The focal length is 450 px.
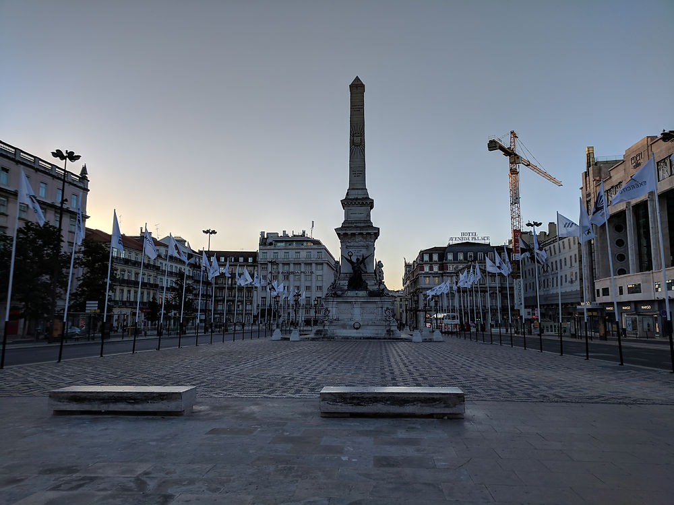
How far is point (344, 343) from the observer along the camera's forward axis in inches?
1430

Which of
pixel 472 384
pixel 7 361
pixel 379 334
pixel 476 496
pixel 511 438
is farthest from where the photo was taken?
pixel 379 334

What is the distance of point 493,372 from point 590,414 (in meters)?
7.75

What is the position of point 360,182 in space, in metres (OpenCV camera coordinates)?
(2.57, -7.80, 50.06)

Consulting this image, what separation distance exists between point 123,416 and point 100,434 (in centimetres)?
139

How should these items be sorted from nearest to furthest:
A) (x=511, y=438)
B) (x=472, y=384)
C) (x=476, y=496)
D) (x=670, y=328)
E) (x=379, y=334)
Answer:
(x=476, y=496) < (x=511, y=438) < (x=472, y=384) < (x=670, y=328) < (x=379, y=334)

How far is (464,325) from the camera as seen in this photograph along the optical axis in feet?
213

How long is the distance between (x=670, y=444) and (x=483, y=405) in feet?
11.5

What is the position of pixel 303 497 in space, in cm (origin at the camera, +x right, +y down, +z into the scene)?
(-33, 243, 447)

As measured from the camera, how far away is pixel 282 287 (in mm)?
62281

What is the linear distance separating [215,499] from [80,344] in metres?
37.2

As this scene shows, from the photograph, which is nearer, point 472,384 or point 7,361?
point 472,384

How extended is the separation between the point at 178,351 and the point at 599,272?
5817 centimetres

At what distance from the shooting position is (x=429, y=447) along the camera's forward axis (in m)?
6.27

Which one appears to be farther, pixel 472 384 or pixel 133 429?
pixel 472 384

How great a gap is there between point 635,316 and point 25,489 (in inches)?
2298

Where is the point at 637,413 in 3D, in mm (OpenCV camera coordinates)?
(5808, 3102, 8727)

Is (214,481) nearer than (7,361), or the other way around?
(214,481)

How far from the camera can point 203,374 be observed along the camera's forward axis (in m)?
15.0

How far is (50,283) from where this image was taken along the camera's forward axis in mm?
41656

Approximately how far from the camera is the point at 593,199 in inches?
2566

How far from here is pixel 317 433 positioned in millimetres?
6965

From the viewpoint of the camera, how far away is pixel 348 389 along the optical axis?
8.44m
